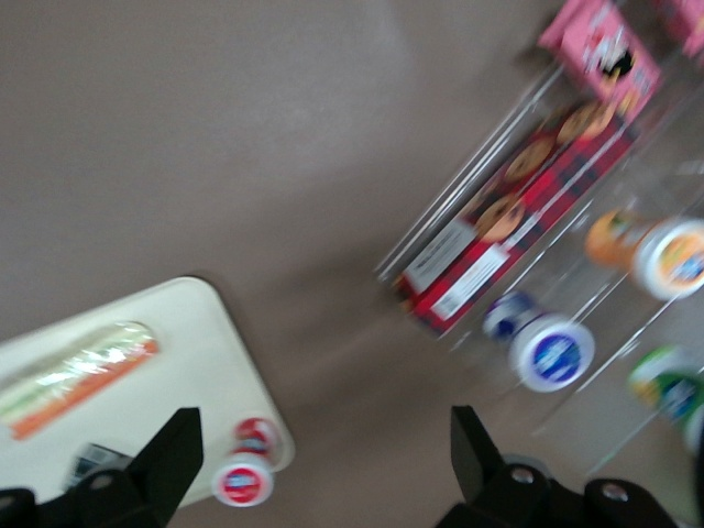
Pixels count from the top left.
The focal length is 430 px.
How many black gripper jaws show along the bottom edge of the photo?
Two jaws

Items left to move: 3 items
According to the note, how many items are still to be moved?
There are 3 items left to move.

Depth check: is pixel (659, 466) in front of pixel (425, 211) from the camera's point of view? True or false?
false

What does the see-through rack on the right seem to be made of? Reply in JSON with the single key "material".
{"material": "clear plastic"}

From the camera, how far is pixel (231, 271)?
0.460 m

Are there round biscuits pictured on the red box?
Yes, there are

